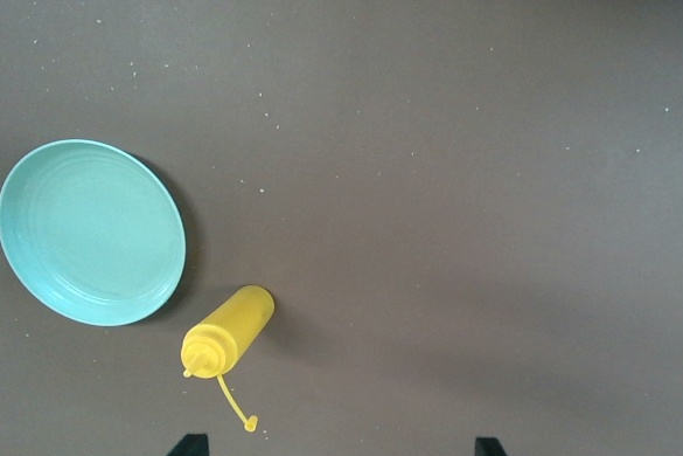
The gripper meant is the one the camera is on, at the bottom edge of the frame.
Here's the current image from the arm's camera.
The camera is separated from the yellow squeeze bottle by 14.6 inches.
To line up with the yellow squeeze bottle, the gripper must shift left.
